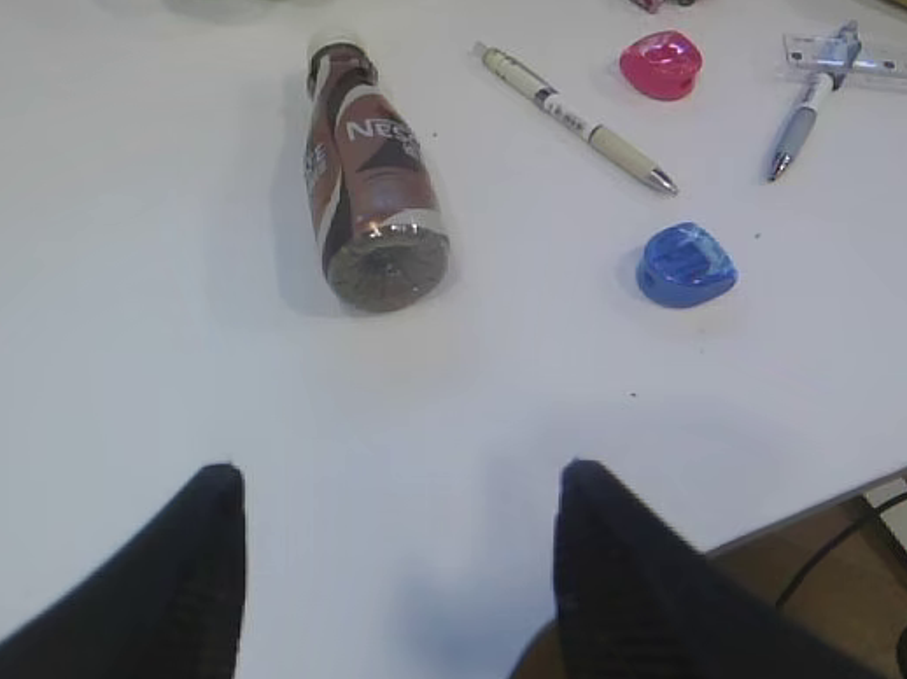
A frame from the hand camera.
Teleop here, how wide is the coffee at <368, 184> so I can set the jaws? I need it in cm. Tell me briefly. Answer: A gripper closing on the coffee at <368, 184> needs an opening of about 5.6 cm.
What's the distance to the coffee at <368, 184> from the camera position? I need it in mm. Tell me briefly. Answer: In this image, the depth of the coffee at <368, 184> is roughly 369 mm.
